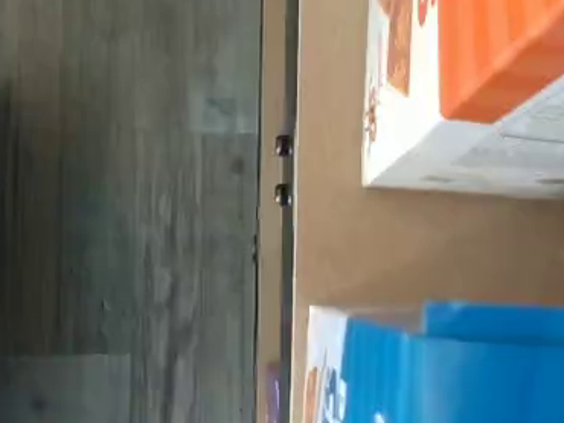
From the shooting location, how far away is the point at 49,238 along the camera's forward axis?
103.8 cm

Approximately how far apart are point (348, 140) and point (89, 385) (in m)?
0.769

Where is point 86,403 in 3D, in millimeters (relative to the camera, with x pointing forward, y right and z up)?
(1022, -213, -211)

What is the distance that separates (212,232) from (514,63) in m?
0.909

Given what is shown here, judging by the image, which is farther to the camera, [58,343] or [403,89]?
[58,343]

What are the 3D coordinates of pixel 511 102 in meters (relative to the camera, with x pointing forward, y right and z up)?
(0.172, 0.044, 0.021)

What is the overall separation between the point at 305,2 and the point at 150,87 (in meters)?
0.749

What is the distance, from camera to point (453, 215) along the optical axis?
32.2 cm

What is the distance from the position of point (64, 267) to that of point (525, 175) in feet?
2.747

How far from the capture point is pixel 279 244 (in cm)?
97.7

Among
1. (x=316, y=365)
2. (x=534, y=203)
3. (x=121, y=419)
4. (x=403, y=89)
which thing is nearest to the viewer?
(x=403, y=89)

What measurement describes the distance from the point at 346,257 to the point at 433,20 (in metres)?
0.133

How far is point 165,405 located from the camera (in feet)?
3.365

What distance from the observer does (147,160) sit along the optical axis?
1.051 meters

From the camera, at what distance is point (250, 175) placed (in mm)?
1055

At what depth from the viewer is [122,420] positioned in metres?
1.022

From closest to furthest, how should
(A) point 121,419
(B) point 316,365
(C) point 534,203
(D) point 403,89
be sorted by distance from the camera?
(D) point 403,89
(B) point 316,365
(C) point 534,203
(A) point 121,419

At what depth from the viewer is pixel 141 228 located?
104.4cm

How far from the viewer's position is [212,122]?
1059 millimetres

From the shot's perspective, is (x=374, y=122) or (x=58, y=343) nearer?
(x=374, y=122)

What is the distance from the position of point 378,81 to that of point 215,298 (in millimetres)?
777

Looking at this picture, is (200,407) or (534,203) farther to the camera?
(200,407)

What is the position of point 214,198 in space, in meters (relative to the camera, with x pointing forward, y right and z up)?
(1.051, -0.077, 0.015)
